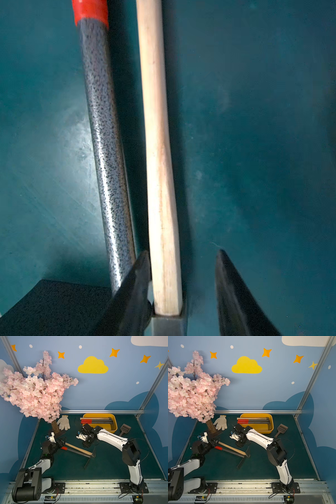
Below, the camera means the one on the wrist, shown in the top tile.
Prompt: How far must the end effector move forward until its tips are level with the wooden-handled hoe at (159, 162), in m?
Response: 0.068

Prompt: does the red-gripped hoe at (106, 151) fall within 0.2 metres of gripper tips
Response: yes

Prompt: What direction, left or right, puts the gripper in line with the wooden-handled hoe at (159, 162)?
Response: left

